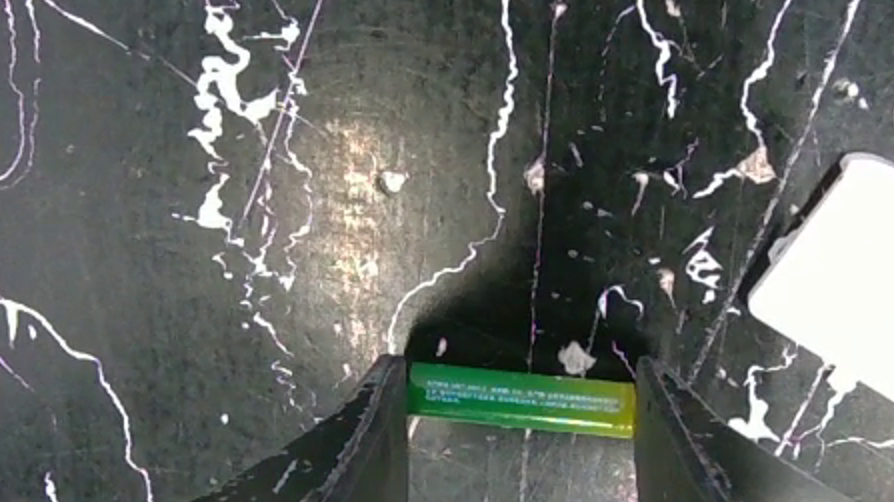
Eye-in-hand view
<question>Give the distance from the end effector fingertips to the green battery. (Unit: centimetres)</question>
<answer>0.5 centimetres.</answer>
